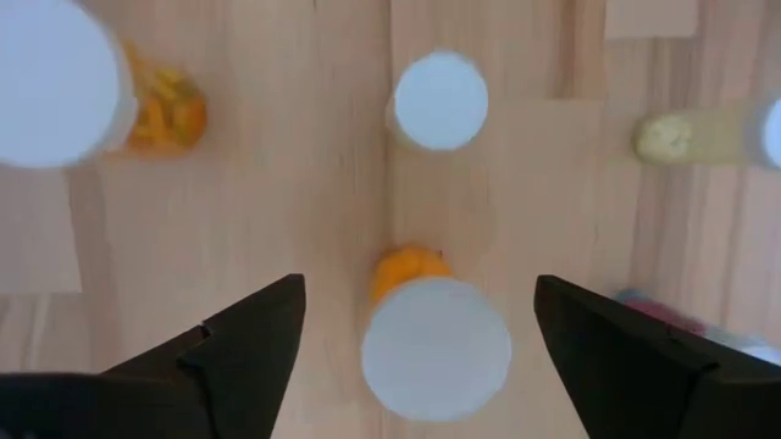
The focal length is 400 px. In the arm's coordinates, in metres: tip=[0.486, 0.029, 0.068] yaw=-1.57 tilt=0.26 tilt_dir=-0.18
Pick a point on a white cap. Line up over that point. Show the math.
White cap: at (436, 348)
Where the gripper would land: (426, 287)
Error right in the image: about 0.003 m
Error up in the image: about -0.018 m
Image right, in the arm's axes = (cos(yaw), sin(yaw)) = (cos(-1.57), sin(-1.57)) = (0.001, -1.000)
Image up, in the arm's axes = (-sin(yaw), cos(yaw)) = (1.000, 0.001)
Move = error right * image right + error up * image up = 0.003 * (0.001, -1.000) + (-0.018) * (1.000, 0.001) = (-0.018, -0.003) m
Target = tip + move = (0.486, 0.029) + (-0.018, -0.003) = (0.468, 0.026) m
Length of the move = sqrt((-0.018)^2 + (-0.003)^2) = 0.018 m
Already lined up (within 0.02 m)? 0.018 < 0.02, so yes
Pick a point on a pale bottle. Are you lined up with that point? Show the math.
Pale bottle: at (690, 134)
Where the gripper would land: (426, 287)
Error right in the image: about 0.110 m
Error up in the image: about 0.048 m
Image right, in the arm's axes = (cos(yaw), sin(yaw)) = (cos(-1.57), sin(-1.57)) = (0.001, -1.000)
Image up, in the arm's axes = (-sin(yaw), cos(yaw)) = (1.000, 0.001)
Move = error right * image right + error up * image up = 0.110 * (0.001, -1.000) + 0.048 * (1.000, 0.001) = (0.048, -0.110) m
Target = tip + move = (0.486, 0.029) + (0.048, -0.110) = (0.534, -0.081) m
Length of the move = sqrt(0.048^2 + (-0.110)^2) = 0.120 m
Lined up (within 0.02 m)? 0.120 >= 0.02, so no
